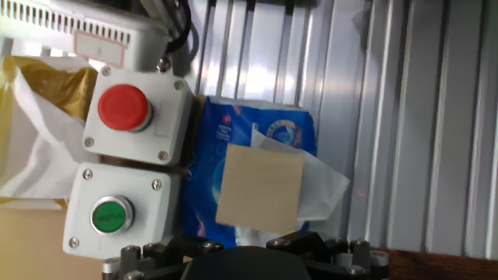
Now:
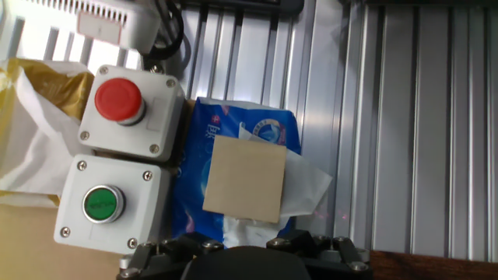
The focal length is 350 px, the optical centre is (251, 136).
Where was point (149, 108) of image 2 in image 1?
[157, 113]
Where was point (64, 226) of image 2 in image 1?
[72, 237]
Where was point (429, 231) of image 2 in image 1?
[446, 231]
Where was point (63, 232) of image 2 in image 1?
[72, 242]
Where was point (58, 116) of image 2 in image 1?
[60, 118]
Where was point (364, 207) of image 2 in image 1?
[381, 206]
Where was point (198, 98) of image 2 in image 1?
[208, 97]
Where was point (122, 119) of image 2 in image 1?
[128, 128]
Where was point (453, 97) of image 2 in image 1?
[481, 89]
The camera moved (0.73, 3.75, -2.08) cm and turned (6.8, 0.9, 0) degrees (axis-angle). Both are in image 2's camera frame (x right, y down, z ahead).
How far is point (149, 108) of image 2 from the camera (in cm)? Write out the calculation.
Same point in image 1: (157, 113)
Lens distortion: small
Corrected for the turn = (157, 113) rotated by (-6.8, -0.9, 0) degrees = (151, 155)
Parallax in y = 155 - 108 = 47 px
Pixels from centre = 155 - 136 = 19 px
Depth = (focal length * move down - pixels from centre * move ahead) / parallax = (350 * 3.75 - 19 * (-2.08)) / 47 = (1312.5 - (-39.52)) / 47 = 1352.02 / 47 = 28.8 cm
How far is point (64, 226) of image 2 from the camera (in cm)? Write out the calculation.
Same point in image 1: (72, 237)
Lens distortion: small
Corrected for the turn = (72, 237) rotated by (-6.8, -0.9, 0) degrees = (57, 285)
Parallax in y = 285 - 226 = 59 px
Pixels from centre = 285 - 136 = 149 px
Depth = (focal length * move down - pixels from centre * move ahead) / parallax = (350 * 3.75 - 149 * (-2.08)) / 59 = (1312.5 - (-309.92)) / 59 = 1622.42 / 59 = 27.5 cm
